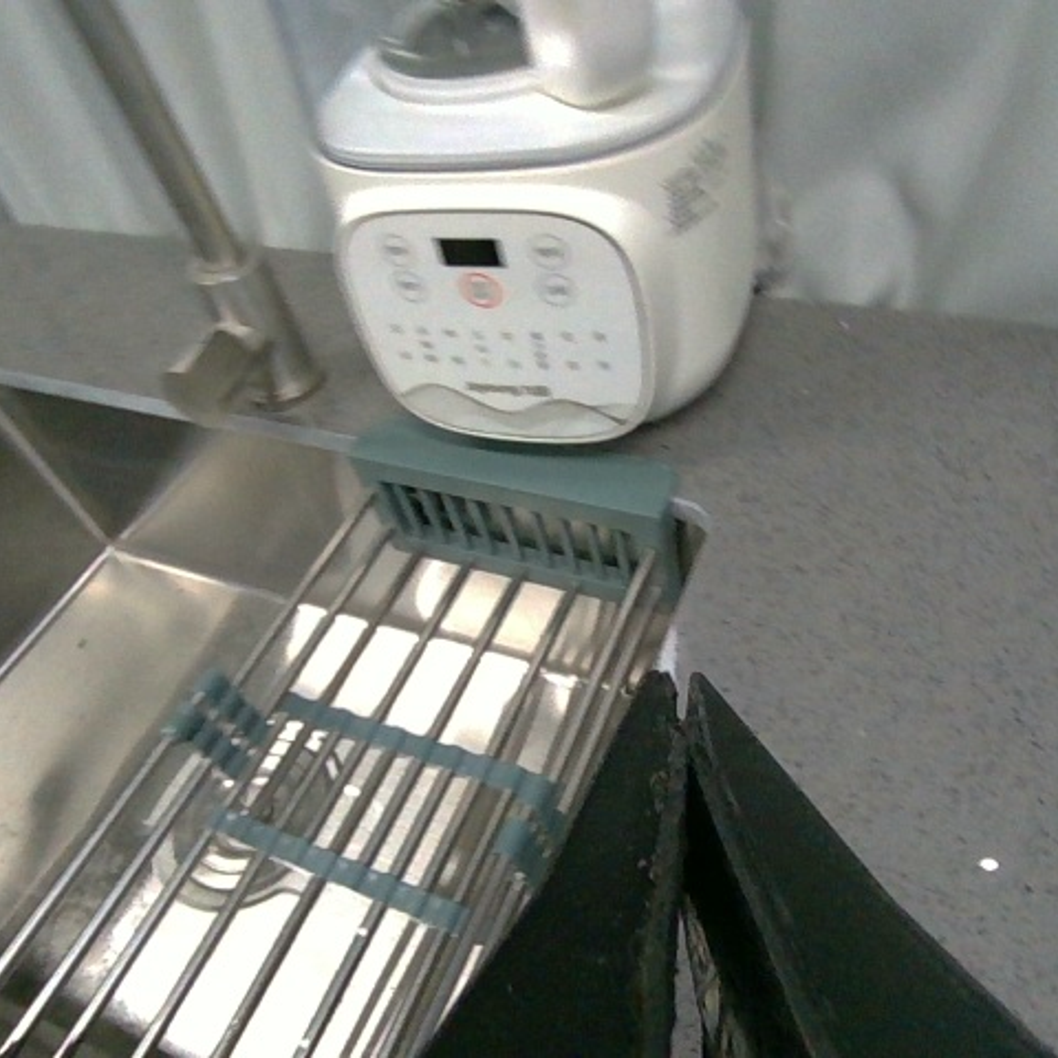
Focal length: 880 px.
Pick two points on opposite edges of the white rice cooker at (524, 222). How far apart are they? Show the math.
Real size ≈ 20.7 cm
Edge pixels: (336, 222), (757, 222)
Size in the image = 757 - 336 = 421 px
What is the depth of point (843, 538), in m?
0.41
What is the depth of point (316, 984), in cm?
39.9
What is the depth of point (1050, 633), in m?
0.36
